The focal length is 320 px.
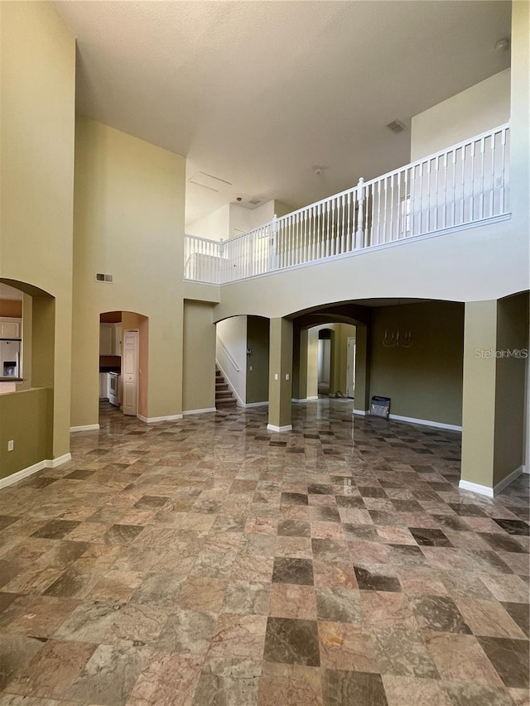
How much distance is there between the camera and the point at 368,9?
4277mm

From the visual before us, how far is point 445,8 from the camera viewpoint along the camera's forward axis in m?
4.20

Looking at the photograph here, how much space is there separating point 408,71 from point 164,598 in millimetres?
7491

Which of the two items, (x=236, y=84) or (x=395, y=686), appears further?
(x=236, y=84)

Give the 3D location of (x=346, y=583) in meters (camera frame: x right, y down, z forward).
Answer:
(0.60, 1.69, 2.38)

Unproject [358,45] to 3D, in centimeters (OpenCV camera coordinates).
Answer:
(139, -457, 479)

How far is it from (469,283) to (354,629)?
3.85 meters

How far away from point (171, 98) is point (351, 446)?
23.6 feet

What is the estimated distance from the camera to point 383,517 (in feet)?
11.0

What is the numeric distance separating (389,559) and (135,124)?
27.8 ft

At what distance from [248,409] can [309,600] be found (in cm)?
728

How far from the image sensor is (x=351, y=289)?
17.9ft

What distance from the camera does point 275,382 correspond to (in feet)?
22.5

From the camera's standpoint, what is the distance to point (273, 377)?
271 inches

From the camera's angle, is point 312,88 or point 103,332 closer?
point 312,88

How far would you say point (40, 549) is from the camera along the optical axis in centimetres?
272

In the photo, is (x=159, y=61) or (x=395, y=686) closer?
(x=395, y=686)

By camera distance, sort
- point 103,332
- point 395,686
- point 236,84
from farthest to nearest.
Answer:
point 103,332, point 236,84, point 395,686

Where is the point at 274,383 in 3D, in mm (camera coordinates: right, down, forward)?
(202, 650, 6863)

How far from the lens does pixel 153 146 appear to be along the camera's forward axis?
24.3 ft

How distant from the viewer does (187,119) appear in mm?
6500

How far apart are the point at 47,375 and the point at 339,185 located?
28.0ft

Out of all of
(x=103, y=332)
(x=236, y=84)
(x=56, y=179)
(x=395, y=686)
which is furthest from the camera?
(x=103, y=332)
